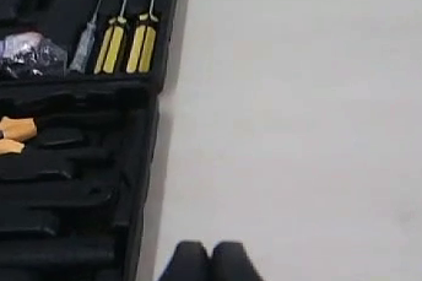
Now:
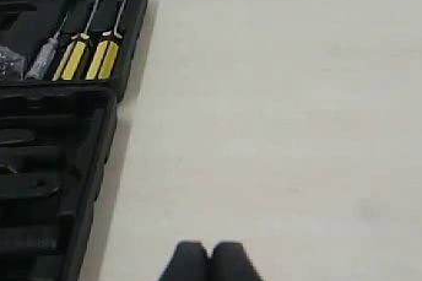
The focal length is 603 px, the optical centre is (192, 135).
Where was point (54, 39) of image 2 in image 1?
[92, 24]
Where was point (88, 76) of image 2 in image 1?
[129, 69]
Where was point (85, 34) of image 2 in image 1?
[122, 18]
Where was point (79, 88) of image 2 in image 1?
[120, 84]
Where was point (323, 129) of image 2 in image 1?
[360, 123]
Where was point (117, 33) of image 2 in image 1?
[153, 16]
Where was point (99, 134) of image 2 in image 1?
[144, 135]
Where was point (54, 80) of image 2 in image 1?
[96, 73]
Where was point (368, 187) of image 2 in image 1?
[404, 189]
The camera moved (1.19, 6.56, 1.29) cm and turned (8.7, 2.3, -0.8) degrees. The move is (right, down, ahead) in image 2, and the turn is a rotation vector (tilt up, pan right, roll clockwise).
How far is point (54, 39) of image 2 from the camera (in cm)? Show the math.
In image 1: (92, 24)
Lens distortion: small
Without the rotation = (92, 24) rotated by (-8.7, -2.3, 0.8) degrees = (70, 115)
Shift in y = 115 - 39 = 76 px
Pixels from centre = 115 - 135 = -20 px
Depth = (focal length × move down - pixels from centre × move ahead) / shift = (603 × 6.56 - (-20) × 1.29) / 76 = (3955.68 - (-25.8)) / 76 = 3981.48 / 76 = 52.4 cm
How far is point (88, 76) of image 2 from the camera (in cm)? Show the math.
In image 1: (129, 69)
Lens distortion: small
Without the rotation = (129, 69) rotated by (-8.7, -2.3, 0.8) degrees = (105, 160)
Shift in y = 160 - 76 = 84 px
Pixels from centre = 160 - 135 = 25 px
Depth = (focal length × move down - pixels from centre × move ahead) / shift = (603 × 6.56 - 25 × 1.29) / 84 = (3955.68 - 32.25) / 84 = 3923.43 / 84 = 46.7 cm
